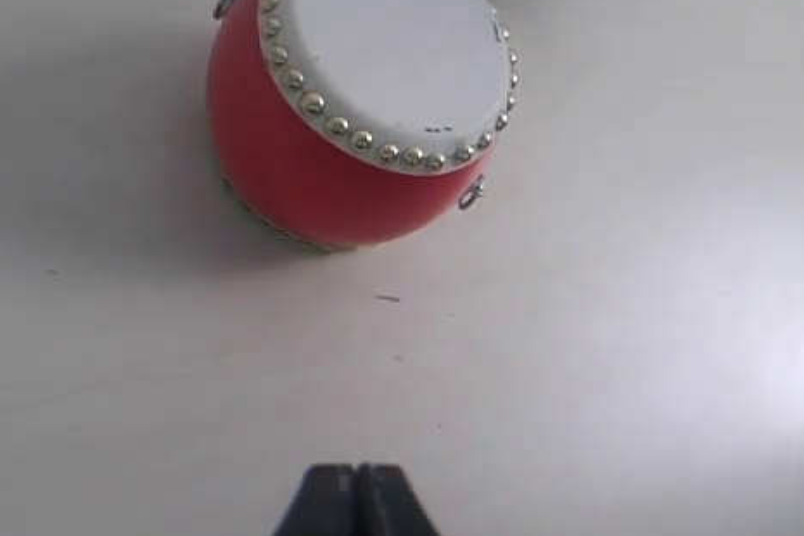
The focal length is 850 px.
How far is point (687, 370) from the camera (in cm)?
50.5
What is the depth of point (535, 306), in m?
0.476
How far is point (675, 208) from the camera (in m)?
0.546
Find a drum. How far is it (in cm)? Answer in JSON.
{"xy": [363, 78], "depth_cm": 34.4}
